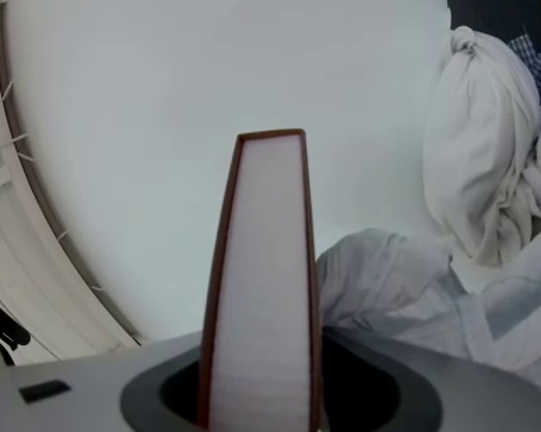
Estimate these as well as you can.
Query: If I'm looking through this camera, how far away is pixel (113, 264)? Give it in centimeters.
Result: 105.0cm
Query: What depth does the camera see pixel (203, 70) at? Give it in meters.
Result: 0.401m
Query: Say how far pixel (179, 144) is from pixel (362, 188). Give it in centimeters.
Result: 46.0cm
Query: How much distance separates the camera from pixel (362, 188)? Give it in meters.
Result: 0.425m
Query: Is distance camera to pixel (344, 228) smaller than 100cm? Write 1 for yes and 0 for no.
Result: 1
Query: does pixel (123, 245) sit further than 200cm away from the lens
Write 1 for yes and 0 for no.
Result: 0
